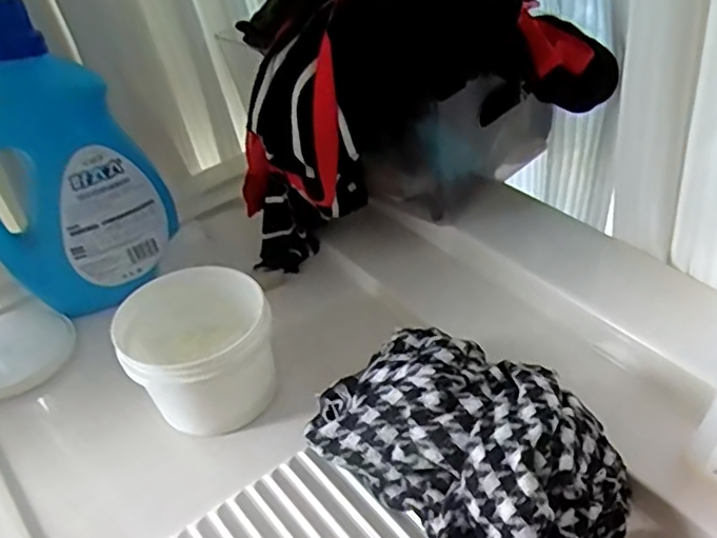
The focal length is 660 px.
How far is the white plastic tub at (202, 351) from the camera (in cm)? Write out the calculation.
Opposite edges: (194, 267), (194, 436)
Real size ≈ 14.8 cm
Apparent size = 436 − 267 = 169 px
Depth = focal length × real size ÷ apparent size = 660 × 14.8 ÷ 169 = 57.8 cm
